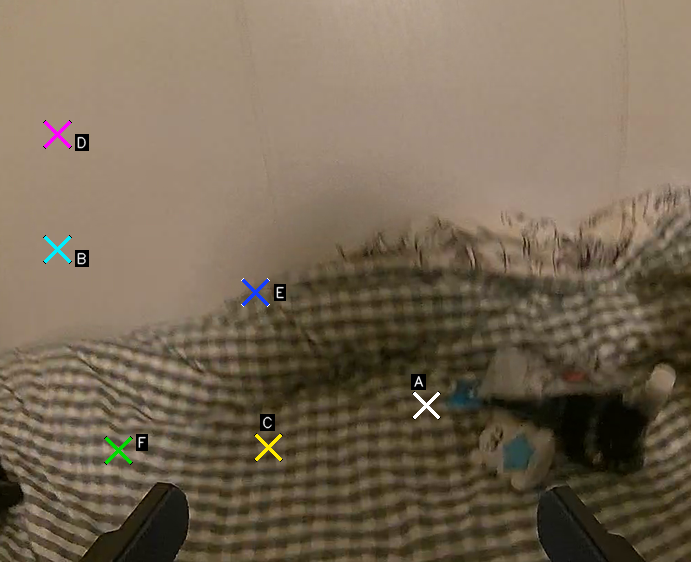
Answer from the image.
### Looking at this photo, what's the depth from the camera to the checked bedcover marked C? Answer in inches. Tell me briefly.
Approximately 12.2 inches.

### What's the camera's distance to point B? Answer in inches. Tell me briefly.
12.5 inches or so.

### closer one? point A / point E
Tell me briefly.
Point A is closer.

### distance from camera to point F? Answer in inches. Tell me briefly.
Estimated at 10.8 inches.

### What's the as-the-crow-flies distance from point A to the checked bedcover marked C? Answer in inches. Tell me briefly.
Roughly 5.1 inches in a straight line.

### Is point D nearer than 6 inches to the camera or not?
no

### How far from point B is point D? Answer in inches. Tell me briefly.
About 4.1 inches apart.

